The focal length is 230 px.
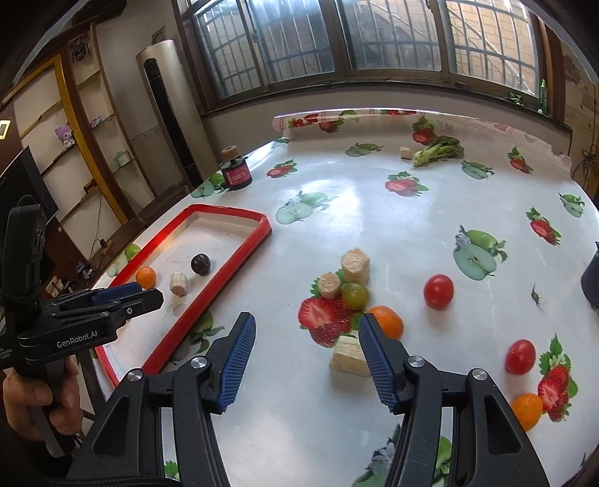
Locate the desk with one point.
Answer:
(374, 210)

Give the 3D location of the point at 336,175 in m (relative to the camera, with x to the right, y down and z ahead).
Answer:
(0.058, -0.155, 0.413)

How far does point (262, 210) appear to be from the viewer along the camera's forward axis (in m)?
0.378

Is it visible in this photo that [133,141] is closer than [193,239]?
No

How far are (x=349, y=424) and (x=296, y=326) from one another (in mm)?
106

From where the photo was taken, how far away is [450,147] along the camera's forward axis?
0.379 m

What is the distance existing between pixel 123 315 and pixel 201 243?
232 millimetres

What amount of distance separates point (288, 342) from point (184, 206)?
38.9 centimetres

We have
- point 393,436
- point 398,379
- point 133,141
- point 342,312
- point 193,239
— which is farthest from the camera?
point 133,141

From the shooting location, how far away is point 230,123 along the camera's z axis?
167.0cm

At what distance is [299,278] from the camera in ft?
0.844

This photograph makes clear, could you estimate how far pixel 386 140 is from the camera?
1.642 ft

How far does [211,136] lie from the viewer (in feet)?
6.132

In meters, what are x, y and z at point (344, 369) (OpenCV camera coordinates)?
(0.031, 0.088, 0.166)

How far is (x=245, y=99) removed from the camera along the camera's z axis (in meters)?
1.542

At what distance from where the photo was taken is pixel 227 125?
1.699 m

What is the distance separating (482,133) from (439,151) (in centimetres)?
17.2

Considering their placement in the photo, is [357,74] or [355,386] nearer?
[355,386]
